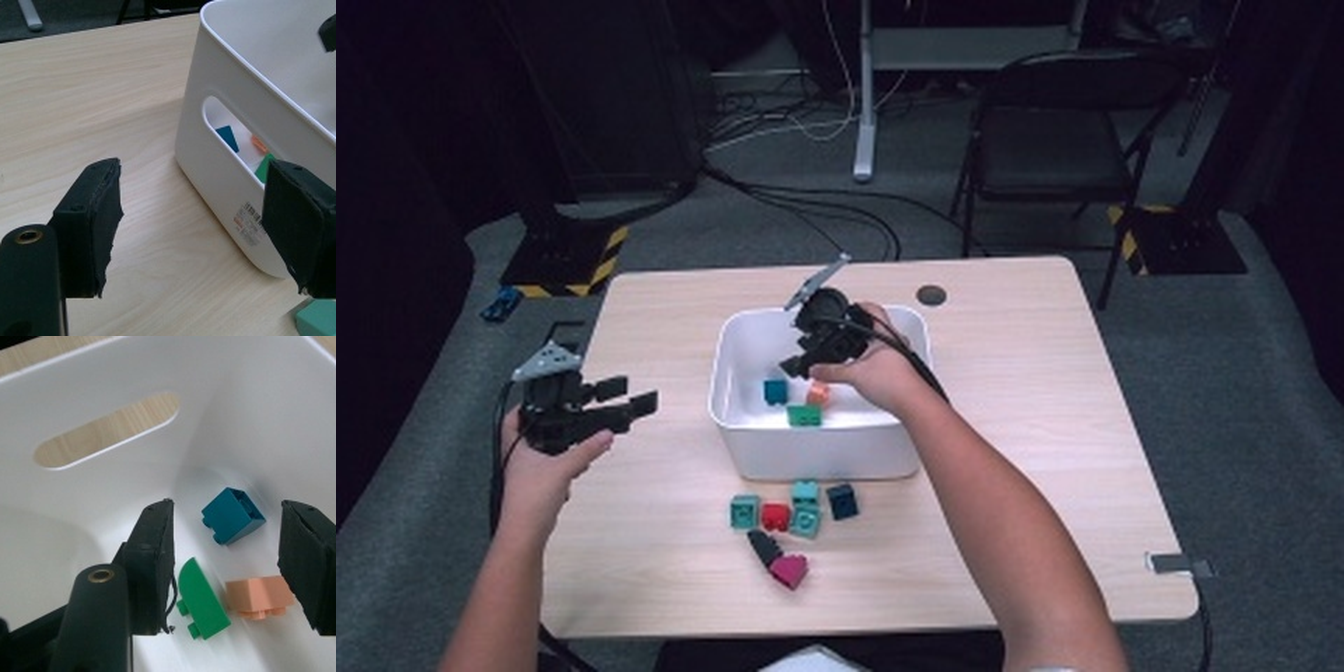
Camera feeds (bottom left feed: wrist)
The green block at (203, 597) — how long is it (millimeters)? 47 mm
Width of the green block at (203, 597) greater than 34 mm? (yes/no) no
Estimate the camera's range to the dark teal block at (234, 517). [millimeters] 218 mm
From the camera, how far is the green block at (203, 597) (millimeters)? 204 mm
Report the depth value at the orange block at (258, 597). [millimeters] 191 mm
